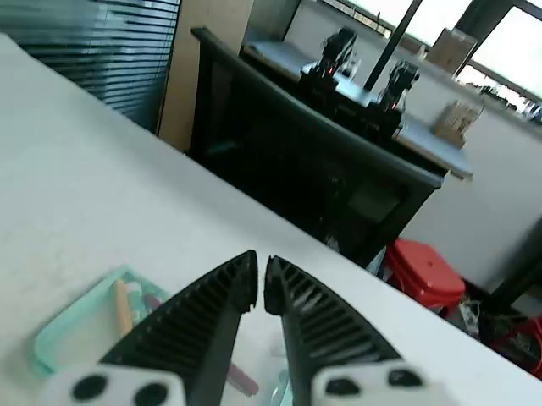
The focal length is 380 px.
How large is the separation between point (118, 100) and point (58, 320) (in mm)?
1186

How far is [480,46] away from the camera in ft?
7.559

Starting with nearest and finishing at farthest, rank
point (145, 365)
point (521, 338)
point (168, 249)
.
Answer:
point (145, 365)
point (168, 249)
point (521, 338)

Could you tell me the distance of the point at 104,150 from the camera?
0.563 meters

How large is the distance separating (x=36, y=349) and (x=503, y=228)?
9.564ft

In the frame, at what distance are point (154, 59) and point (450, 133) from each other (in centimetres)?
188.7

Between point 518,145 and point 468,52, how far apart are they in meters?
0.667

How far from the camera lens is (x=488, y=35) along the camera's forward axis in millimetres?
2270

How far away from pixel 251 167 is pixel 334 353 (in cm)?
66.2

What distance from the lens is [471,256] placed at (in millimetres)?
2795

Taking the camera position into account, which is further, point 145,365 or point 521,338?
point 521,338

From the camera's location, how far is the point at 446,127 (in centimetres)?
246.0

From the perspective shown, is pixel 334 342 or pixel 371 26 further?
pixel 371 26

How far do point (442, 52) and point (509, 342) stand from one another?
1.741 metres

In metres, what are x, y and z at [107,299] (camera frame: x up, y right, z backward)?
(-0.096, -0.171, -0.383)

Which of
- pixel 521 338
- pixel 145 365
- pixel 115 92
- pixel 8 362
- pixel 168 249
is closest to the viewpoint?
pixel 145 365

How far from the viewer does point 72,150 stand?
533mm

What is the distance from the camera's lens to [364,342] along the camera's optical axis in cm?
9.1

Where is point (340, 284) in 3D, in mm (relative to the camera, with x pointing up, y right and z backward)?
(-123, 93, -576)

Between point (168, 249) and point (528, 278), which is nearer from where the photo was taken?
point (168, 249)

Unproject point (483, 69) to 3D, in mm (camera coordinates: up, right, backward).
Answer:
(823, 1264, -2360)

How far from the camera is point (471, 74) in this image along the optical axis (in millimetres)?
2387

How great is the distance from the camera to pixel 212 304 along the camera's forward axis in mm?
104
